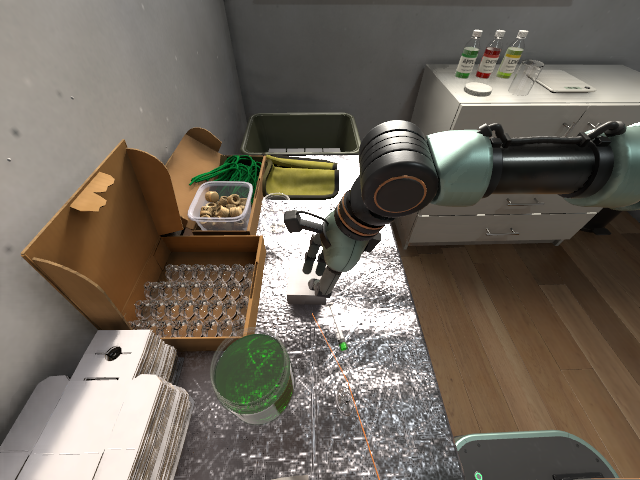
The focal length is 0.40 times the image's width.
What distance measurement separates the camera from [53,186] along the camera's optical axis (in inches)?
12.98

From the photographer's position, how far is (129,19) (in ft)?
1.569

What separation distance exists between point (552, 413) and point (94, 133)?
157.8 centimetres

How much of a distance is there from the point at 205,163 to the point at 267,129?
59.0 centimetres

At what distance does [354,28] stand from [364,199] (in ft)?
3.890

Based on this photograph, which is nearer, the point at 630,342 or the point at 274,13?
the point at 274,13

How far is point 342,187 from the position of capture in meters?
0.704

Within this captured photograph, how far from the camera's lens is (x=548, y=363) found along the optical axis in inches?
45.06

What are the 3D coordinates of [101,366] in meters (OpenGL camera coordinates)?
(-0.248, -0.144, -0.309)

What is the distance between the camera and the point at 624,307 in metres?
1.320

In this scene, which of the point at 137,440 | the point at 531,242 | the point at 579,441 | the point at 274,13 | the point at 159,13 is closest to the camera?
the point at 137,440

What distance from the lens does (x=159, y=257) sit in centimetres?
51.3

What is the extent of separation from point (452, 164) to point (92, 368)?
43.1 cm

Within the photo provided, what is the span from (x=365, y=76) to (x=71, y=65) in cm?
115.3

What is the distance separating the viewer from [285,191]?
0.682 meters

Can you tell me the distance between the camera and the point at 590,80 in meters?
1.095

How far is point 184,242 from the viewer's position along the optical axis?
531 mm

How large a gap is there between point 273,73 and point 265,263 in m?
1.044

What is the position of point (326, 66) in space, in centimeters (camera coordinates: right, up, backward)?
(2.9, 76.6, -120.5)

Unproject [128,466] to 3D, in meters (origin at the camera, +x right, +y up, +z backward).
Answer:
(-0.177, -0.210, -0.253)

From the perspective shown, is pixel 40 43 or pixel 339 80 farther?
pixel 339 80

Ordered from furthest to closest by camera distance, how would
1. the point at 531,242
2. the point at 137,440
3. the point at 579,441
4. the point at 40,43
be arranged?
the point at 531,242 > the point at 579,441 > the point at 40,43 > the point at 137,440

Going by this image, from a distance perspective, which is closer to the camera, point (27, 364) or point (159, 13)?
point (27, 364)
